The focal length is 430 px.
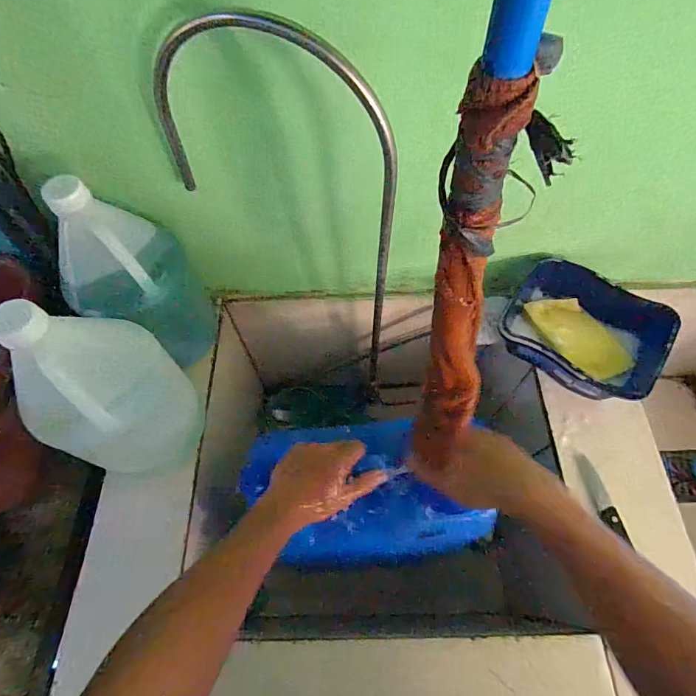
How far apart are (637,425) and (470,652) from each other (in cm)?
37.4

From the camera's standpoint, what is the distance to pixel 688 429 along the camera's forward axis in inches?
40.37

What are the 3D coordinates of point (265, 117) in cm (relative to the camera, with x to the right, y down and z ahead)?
(-8.9, -25.0, 46.0)

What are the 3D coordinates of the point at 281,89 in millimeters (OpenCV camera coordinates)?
(-68, -264, 434)

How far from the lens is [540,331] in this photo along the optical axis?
24.86 inches

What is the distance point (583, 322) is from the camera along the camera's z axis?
0.646 metres

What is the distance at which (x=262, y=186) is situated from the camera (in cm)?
53.4

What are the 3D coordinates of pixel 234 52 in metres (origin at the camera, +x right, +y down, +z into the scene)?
(-0.106, -0.277, 0.397)

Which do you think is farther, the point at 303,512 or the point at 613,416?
the point at 613,416

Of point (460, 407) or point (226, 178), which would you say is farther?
point (226, 178)

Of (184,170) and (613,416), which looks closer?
(184,170)

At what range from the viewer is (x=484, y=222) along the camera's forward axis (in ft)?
0.770

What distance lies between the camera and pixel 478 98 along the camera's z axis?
178 mm

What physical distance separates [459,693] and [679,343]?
37.66 inches

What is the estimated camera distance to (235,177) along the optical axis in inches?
20.36

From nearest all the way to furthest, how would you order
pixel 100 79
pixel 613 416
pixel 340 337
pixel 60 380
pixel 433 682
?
pixel 60 380, pixel 100 79, pixel 433 682, pixel 613 416, pixel 340 337

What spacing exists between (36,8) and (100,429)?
384 millimetres

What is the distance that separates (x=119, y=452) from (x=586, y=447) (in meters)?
0.610

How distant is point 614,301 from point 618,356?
0.080 metres

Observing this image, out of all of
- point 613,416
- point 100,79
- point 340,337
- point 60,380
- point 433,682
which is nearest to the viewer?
point 60,380

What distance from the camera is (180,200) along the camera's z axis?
0.527 metres

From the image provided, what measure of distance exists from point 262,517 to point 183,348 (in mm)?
272

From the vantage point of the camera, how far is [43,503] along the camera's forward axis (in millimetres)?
622
